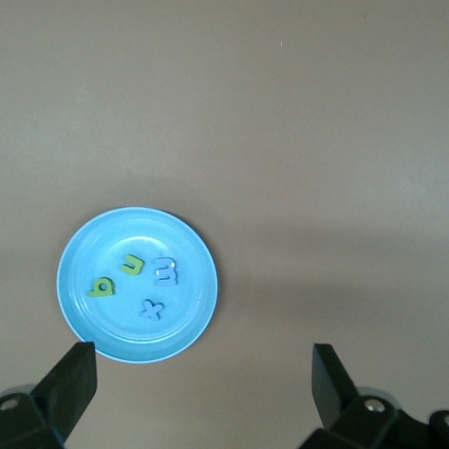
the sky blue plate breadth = 20 centimeters.
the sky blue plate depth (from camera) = 48 centimeters.
